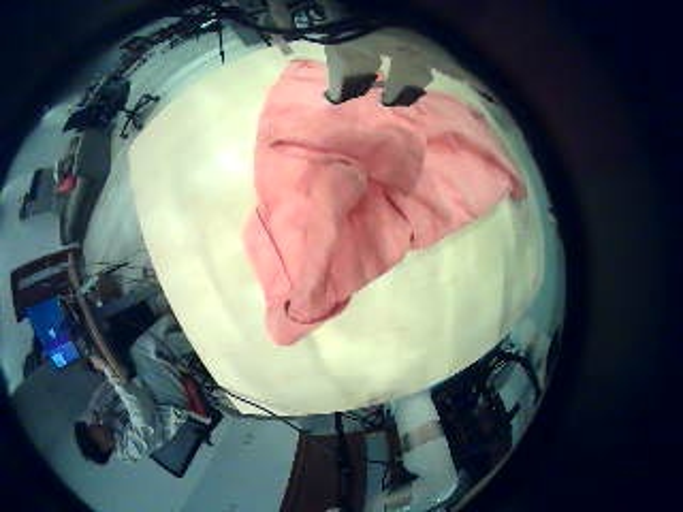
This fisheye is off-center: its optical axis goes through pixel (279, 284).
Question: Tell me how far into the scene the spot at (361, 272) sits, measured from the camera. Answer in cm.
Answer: 13.7cm

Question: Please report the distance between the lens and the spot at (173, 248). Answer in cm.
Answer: 25.0cm

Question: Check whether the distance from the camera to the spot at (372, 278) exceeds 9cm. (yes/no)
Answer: yes

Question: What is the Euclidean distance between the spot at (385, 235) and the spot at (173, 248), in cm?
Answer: 31.1cm

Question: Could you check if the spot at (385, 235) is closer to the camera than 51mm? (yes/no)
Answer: no

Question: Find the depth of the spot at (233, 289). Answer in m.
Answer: 0.242m

